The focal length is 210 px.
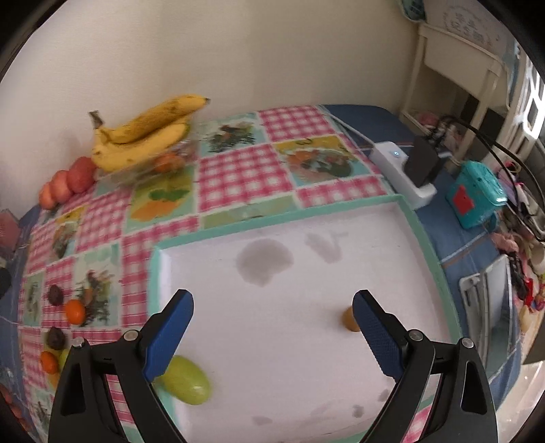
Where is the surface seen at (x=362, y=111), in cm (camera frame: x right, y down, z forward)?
(21.3, -28.6, 39.3)

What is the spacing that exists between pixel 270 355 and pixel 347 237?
151 mm

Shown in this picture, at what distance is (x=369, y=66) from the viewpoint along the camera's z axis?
1.065 feet

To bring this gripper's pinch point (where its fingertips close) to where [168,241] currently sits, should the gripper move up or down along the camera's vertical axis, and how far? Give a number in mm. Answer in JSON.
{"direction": "up", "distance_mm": 29}

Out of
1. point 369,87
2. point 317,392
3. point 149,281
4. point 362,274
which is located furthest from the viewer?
point 369,87

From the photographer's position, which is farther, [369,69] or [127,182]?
[369,69]

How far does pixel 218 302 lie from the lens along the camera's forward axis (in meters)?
0.199

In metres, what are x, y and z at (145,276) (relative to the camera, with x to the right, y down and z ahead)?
(-0.155, 0.052, 0.219)

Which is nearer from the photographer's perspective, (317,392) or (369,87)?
(317,392)

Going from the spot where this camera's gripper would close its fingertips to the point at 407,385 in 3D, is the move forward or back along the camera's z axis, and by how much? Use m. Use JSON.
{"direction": "back", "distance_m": 0.088}

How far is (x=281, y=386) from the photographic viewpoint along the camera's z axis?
0.510 feet

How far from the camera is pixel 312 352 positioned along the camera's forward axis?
0.558ft

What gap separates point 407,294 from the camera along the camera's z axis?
0.616 ft

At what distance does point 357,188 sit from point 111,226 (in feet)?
1.200

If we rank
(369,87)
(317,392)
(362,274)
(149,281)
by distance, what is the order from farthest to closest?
(369,87)
(362,274)
(149,281)
(317,392)

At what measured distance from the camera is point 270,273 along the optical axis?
0.212 meters

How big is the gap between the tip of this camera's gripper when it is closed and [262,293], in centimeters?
7.7

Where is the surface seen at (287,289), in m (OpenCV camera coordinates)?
(0.016, 0.055, 0.203)

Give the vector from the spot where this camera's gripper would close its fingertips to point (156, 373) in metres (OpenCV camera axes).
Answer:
(-0.046, 0.017, -0.070)

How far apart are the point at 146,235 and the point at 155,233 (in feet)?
0.049

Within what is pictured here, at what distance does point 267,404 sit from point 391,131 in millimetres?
498

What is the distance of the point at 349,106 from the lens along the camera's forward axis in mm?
401

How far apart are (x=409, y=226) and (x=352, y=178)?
102mm

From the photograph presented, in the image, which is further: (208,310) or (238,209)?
(238,209)

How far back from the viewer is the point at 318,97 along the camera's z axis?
15.26 inches

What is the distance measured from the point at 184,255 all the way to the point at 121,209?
16.2cm

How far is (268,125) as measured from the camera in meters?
0.356
